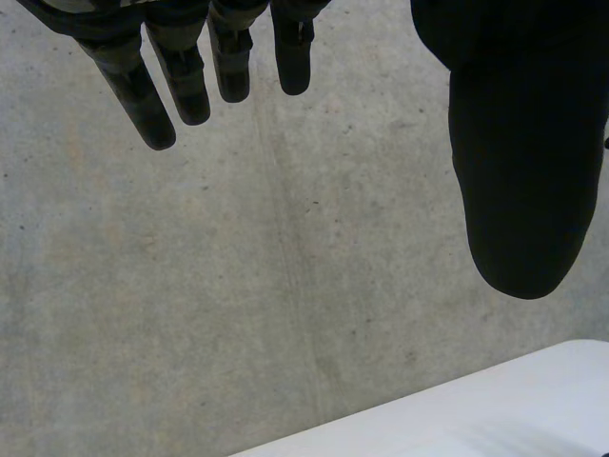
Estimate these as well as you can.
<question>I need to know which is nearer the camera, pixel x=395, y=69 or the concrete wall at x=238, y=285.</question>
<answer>The concrete wall at x=238, y=285</answer>
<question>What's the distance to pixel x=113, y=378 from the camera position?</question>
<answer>Around 63.1 cm</answer>
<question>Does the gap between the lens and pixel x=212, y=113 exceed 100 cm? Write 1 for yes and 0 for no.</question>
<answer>0</answer>
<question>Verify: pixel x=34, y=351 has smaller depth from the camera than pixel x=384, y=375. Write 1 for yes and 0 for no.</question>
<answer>1</answer>
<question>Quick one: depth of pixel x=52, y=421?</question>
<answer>Around 60.3 cm</answer>
